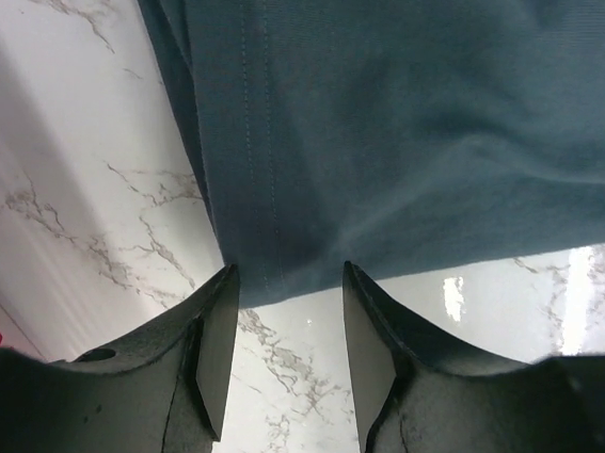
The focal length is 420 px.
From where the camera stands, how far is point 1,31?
0.117 m

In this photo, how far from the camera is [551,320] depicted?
20.0 cm

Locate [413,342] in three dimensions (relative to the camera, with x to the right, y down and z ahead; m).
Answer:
(0.021, 0.022, 0.080)

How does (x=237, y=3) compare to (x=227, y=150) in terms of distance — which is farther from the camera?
(x=227, y=150)

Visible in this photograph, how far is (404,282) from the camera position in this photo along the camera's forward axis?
0.181 meters

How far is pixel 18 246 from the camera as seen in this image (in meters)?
0.155

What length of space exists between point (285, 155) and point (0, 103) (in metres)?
0.092

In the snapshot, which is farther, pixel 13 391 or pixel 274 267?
pixel 274 267

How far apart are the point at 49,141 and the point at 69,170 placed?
0.011 meters

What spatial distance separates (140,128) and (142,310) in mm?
81

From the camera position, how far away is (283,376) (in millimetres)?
206

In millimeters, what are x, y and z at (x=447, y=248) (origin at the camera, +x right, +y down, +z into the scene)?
(58, 9, 169)

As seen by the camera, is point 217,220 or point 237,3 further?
point 217,220

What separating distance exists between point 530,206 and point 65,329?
0.651 ft

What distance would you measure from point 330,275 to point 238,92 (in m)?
0.081

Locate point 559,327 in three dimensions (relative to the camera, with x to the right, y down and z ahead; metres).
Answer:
(0.124, 0.049, 0.204)

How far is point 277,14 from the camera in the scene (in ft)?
0.391

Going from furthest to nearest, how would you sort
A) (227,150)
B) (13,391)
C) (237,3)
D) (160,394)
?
(227,150), (237,3), (160,394), (13,391)

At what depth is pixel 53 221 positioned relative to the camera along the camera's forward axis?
150 millimetres

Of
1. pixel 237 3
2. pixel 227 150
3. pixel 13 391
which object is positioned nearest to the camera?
pixel 13 391

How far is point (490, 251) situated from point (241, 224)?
10.0cm

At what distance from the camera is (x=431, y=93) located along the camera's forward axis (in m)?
0.137

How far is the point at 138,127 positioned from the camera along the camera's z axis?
0.135 m
